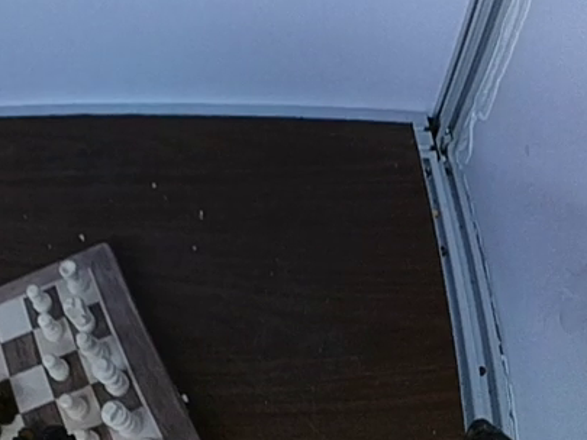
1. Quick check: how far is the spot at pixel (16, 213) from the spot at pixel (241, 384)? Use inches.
10.7 inches
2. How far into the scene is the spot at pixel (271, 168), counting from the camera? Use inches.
18.8 inches
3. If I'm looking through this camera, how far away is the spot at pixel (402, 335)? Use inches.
15.3 inches
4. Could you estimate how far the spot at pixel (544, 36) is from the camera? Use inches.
14.4 inches
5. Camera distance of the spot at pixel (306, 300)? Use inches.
15.8 inches
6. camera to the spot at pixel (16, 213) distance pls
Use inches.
16.8 inches
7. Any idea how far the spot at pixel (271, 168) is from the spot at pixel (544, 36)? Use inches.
11.1 inches
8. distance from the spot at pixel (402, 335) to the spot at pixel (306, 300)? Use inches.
3.3 inches
